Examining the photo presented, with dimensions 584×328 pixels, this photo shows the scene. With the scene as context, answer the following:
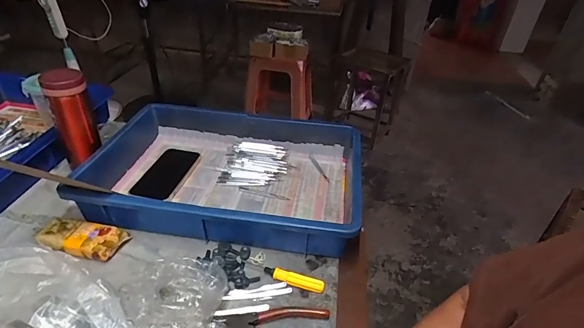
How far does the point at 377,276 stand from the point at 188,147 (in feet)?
2.74

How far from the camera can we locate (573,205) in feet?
2.78

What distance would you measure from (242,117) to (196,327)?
0.40 meters

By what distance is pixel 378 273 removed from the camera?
4.023ft

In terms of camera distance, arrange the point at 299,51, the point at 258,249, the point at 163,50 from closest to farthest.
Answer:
the point at 258,249 → the point at 299,51 → the point at 163,50

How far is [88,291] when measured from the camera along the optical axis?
1.246 feet

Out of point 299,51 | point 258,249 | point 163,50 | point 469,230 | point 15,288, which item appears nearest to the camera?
point 15,288

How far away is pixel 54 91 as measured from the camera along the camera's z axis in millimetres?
528

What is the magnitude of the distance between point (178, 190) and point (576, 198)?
92.1 cm

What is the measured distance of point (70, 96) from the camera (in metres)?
0.54

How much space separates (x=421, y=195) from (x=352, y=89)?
32.82 inches

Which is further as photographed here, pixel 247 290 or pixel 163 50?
pixel 163 50

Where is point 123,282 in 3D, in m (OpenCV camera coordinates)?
(-0.224, 0.158, 0.465)

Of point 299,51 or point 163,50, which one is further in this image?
point 163,50

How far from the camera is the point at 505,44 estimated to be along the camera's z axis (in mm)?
2129

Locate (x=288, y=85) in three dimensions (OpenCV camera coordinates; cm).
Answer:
(-2.0, -41.6, 185.4)

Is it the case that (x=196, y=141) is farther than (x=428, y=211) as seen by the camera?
No

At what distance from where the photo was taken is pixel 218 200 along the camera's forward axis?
591mm

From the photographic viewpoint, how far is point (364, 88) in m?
2.07

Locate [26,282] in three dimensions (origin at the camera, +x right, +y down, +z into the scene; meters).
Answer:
(-0.271, 0.121, 0.356)

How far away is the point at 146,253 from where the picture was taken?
1.660ft

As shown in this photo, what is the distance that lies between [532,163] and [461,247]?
2.358ft

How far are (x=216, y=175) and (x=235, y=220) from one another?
190 millimetres
